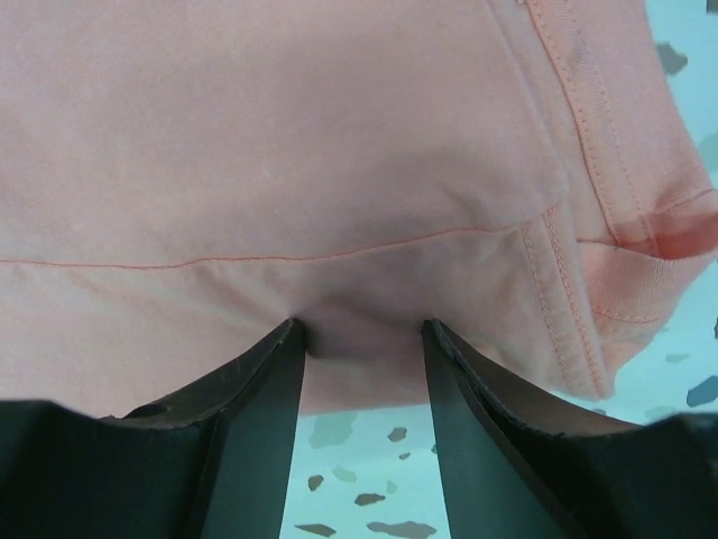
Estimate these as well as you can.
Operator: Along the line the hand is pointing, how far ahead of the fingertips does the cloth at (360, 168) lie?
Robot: 2.4 cm
